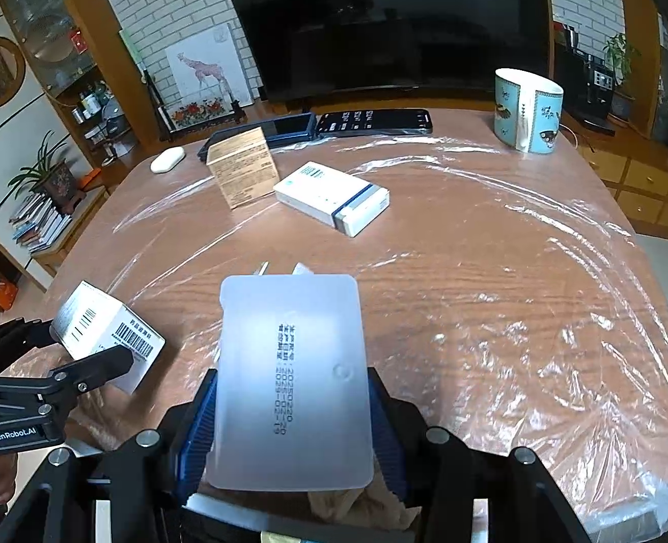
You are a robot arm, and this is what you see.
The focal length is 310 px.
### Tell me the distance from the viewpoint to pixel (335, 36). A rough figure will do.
Around 37 inches.

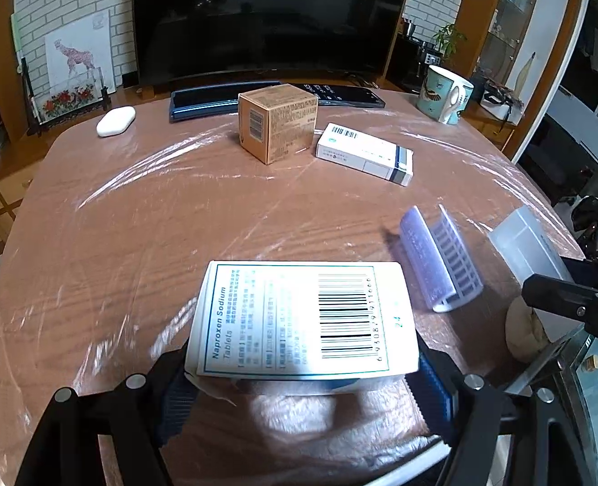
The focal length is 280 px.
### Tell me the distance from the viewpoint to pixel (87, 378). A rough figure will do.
Around 4 inches.

